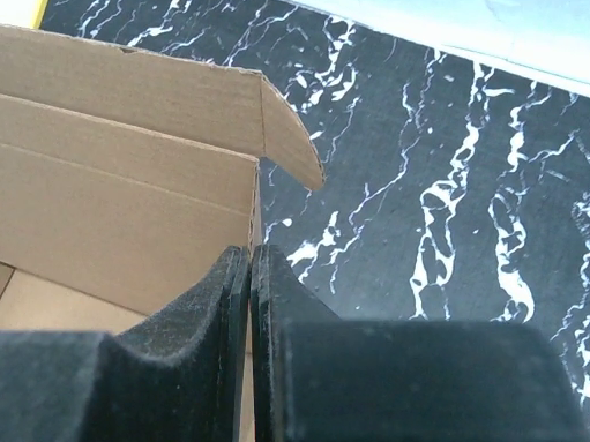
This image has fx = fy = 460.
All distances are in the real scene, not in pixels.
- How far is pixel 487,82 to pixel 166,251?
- 0.295 m
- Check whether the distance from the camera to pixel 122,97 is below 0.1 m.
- no
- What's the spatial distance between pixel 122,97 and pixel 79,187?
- approx 0.063 m
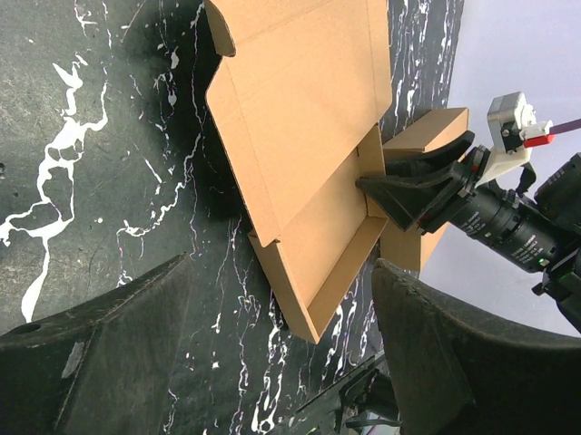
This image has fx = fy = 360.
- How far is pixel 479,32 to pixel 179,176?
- 0.819 m
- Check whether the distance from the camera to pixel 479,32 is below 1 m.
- yes
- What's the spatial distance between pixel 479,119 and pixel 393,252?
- approx 0.430 m
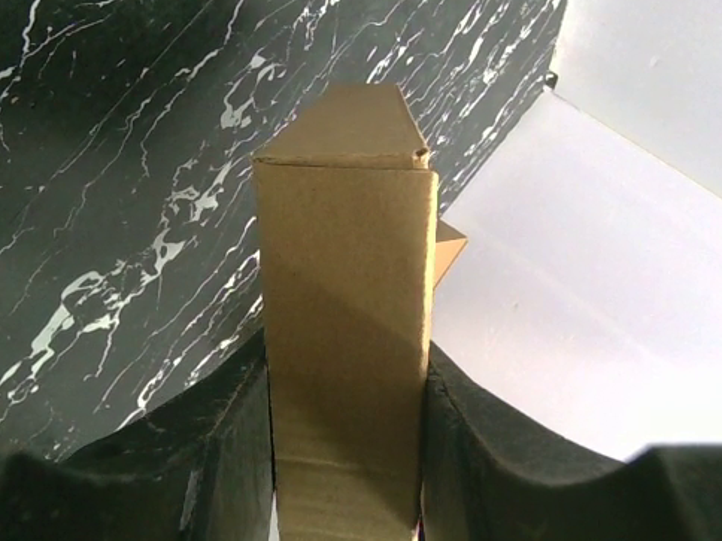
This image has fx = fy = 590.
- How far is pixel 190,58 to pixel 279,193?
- 0.169 m
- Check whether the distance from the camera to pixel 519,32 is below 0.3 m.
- no
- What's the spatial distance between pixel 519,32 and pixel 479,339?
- approx 0.409 m
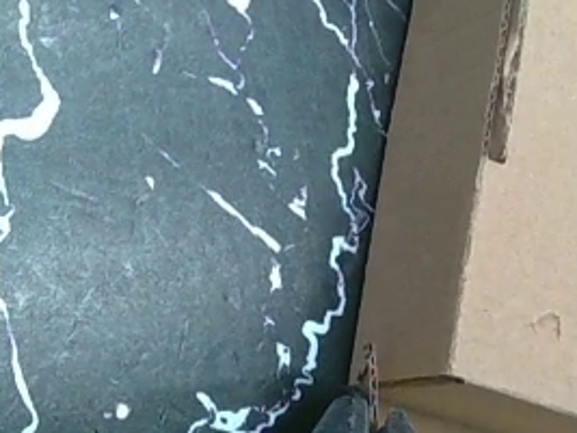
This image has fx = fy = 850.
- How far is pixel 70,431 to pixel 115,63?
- 0.063 m
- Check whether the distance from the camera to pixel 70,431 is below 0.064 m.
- no
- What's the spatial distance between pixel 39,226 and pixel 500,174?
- approx 0.078 m
